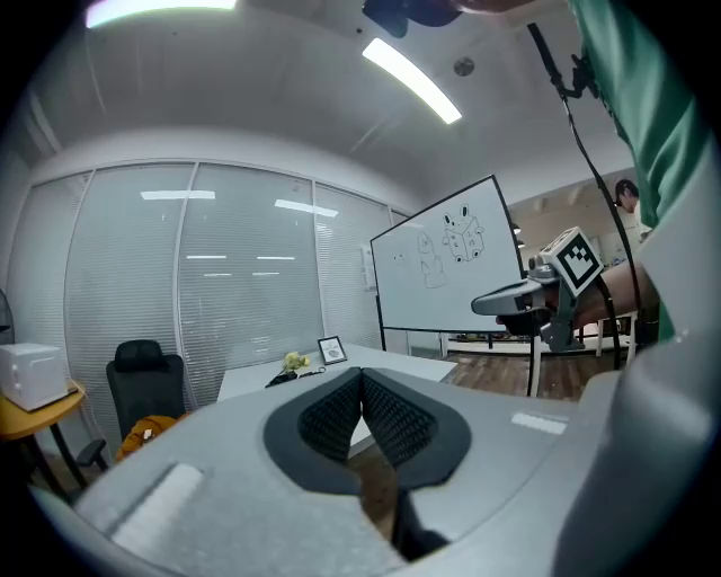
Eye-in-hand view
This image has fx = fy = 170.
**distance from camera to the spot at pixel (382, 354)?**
roughly 108.9 centimetres

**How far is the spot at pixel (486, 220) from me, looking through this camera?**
roughly 85.0 centimetres

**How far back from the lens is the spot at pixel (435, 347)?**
roughly 261.5 centimetres

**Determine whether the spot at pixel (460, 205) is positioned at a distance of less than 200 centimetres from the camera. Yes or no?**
yes

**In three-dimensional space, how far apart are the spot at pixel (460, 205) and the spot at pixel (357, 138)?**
roughly 202.8 centimetres

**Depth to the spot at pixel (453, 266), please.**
roughly 105.3 centimetres

